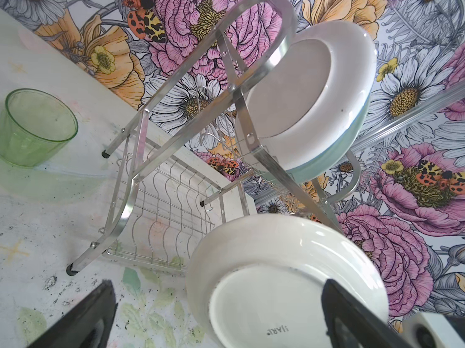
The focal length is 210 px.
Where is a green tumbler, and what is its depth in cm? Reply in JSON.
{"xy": [20, 133], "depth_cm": 26.6}
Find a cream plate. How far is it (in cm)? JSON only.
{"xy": [263, 263], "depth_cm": 18.1}
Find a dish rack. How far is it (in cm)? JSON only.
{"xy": [162, 224], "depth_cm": 49.6}
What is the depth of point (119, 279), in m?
0.360
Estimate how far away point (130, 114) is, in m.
0.594
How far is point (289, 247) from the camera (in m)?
0.177
